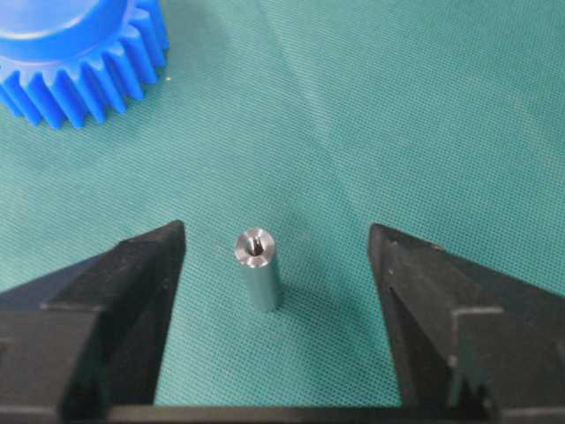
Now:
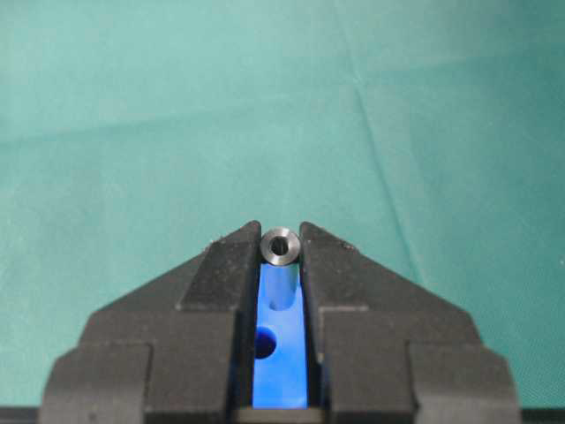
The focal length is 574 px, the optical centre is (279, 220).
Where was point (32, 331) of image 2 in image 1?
out of view
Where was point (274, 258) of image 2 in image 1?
moved
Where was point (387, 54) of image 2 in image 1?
out of view
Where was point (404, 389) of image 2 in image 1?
on the gripper
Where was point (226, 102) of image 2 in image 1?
out of view
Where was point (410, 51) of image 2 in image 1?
out of view
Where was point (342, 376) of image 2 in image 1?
on the gripper
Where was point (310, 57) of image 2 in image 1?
out of view
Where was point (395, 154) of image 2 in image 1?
out of view
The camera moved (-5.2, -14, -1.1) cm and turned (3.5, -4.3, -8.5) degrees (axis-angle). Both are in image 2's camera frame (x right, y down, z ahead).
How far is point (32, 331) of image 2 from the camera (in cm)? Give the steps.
Match in image 1: out of view, so can't triangulate
Depth by eye ≈ 28.8 cm
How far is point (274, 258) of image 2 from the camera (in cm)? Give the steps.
Match in image 1: it moved, so can't triangulate
Depth by eye ≈ 14.2 cm
